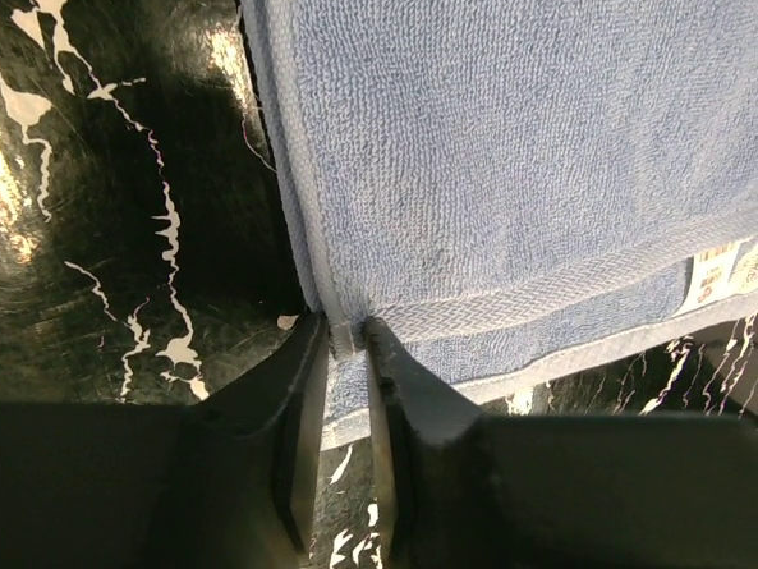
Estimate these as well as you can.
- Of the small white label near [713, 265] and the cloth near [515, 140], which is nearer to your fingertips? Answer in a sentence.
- In the comparison of the small white label near [713, 265] and the cloth near [515, 140], the gripper's nearest is the cloth.
